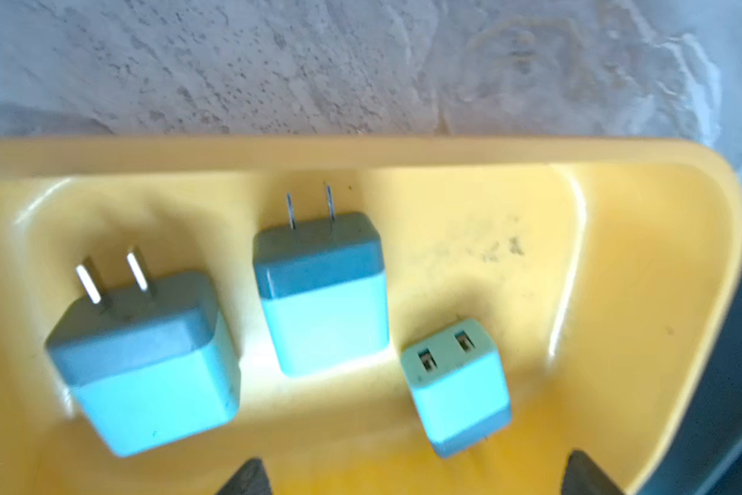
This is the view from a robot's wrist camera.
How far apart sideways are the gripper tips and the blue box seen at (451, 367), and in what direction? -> Approximately 1.5 centimeters to the right.
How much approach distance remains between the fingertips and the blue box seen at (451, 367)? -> Roughly 6.4 centimeters.
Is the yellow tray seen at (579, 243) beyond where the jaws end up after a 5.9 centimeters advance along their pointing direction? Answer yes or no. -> yes
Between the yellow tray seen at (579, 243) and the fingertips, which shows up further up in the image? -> In the image, the yellow tray seen at (579, 243) appears further up.
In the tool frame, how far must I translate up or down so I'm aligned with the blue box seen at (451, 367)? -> The gripper should go 3.1 centimeters down.
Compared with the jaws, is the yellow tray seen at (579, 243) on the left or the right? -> Right, I think.
